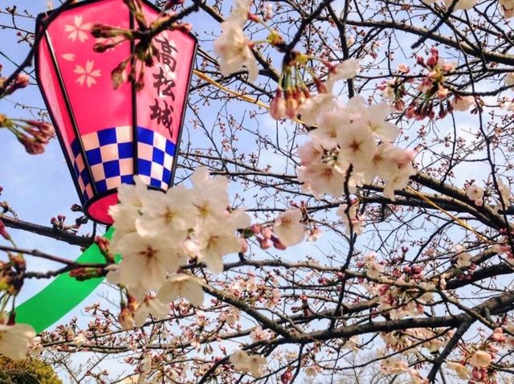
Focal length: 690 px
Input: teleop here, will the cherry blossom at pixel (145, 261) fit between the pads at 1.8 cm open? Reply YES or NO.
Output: NO.
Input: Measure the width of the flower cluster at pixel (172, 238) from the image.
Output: 8.6 cm.
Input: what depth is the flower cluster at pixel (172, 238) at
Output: 40.1 cm.
